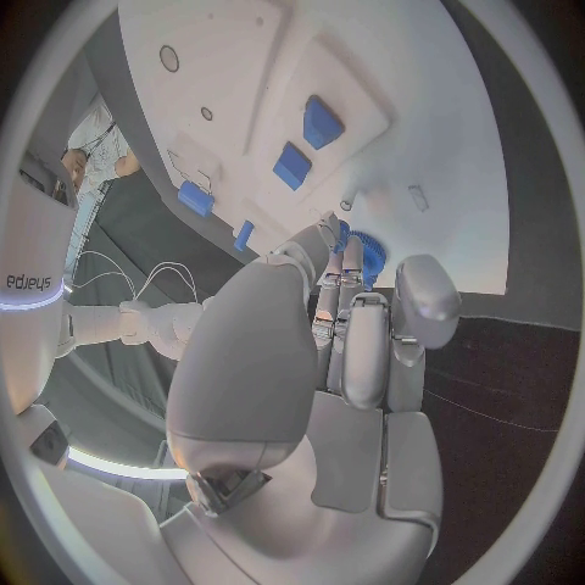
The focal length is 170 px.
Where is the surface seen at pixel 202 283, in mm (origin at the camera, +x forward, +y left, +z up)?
(1066, 656, 56)

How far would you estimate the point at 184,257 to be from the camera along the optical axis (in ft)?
3.214

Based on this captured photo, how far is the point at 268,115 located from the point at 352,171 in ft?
0.234

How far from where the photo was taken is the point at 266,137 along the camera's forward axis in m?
0.106

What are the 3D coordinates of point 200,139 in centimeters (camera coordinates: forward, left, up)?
(13.7, 10.7, 13.8)

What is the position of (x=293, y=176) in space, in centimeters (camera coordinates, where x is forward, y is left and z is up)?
(10.6, 0.2, 6.6)

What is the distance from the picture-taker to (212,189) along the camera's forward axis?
0.200 metres

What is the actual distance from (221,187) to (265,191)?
10.0 cm

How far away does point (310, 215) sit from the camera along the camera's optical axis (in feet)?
0.542

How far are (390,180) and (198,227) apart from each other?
0.766 meters

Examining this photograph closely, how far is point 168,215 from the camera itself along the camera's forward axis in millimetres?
832

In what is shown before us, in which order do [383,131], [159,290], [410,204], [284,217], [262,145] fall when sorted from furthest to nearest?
[159,290] → [284,217] → [262,145] → [410,204] → [383,131]

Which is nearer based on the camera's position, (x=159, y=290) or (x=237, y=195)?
(x=237, y=195)

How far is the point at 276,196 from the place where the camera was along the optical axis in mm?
169

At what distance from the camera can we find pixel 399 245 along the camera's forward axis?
0.131 meters

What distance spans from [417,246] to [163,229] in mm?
1300

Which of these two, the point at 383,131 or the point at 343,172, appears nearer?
the point at 383,131

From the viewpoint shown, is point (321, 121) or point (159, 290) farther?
point (159, 290)

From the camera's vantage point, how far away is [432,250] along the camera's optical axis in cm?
11.0

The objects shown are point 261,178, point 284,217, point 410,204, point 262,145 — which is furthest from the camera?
point 284,217

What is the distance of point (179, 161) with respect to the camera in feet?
0.520

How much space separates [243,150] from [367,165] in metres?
0.111

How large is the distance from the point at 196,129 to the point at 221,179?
0.078 meters
